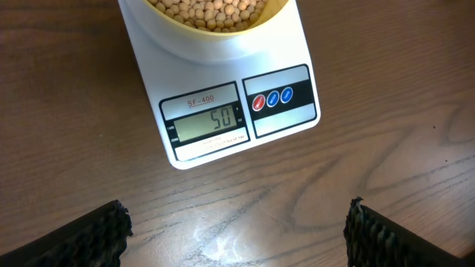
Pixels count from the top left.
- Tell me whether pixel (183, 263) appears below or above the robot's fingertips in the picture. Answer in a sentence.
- Pixel (183, 263) appears below the robot's fingertips in the picture.
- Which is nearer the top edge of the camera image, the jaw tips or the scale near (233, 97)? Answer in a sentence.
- The scale near (233, 97) is nearer the top of the camera image than the jaw tips.
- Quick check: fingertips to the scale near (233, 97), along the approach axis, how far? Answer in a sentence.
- Projected onto the approach axis, the distance from the fingertips to the scale near (233, 97) comes to 133 mm.
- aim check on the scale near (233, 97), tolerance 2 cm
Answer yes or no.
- Yes.
